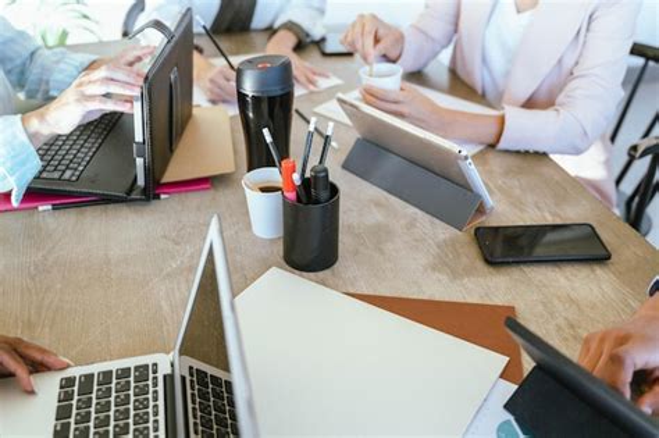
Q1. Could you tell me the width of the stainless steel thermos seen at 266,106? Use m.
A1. 0.064 m

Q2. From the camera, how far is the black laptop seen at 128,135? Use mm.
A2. 1162 mm

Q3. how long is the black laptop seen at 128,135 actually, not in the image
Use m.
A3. 0.268 m

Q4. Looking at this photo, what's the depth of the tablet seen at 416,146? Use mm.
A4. 1028 mm

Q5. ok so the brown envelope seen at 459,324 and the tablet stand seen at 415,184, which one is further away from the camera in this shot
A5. The tablet stand

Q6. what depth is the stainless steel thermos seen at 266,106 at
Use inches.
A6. 41.2 in

